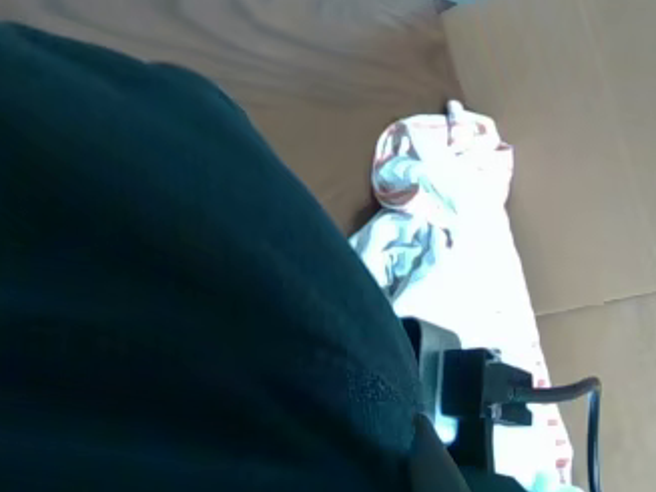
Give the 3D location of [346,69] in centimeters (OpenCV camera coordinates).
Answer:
(1.8, -17.2, 62.8)

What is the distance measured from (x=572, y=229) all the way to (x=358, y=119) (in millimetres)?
320

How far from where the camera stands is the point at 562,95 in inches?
29.84

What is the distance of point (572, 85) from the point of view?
29.52 inches

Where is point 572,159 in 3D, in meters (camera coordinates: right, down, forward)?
(0.292, -0.103, 0.761)

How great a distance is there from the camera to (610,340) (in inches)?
29.99

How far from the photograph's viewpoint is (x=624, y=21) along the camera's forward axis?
706mm

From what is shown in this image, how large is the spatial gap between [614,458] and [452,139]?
16.91 inches

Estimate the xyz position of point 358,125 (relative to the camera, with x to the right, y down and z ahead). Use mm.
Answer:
(29, -116, 621)

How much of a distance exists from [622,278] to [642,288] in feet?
0.079

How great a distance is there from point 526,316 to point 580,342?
12.0 cm

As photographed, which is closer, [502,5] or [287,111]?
[287,111]

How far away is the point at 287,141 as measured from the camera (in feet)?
1.756

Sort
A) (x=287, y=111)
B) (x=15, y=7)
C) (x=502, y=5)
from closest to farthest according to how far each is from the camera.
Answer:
(x=15, y=7) → (x=287, y=111) → (x=502, y=5)

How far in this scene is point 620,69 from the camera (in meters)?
0.715

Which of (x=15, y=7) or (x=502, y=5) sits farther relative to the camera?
(x=502, y=5)

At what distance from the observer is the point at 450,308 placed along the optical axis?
571 millimetres

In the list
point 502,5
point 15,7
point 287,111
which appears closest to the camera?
point 15,7

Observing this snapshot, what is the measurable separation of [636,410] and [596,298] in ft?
0.451

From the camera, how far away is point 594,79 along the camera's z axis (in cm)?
73.4

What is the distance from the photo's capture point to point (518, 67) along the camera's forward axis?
2.576 ft

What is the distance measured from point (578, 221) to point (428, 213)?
278 mm
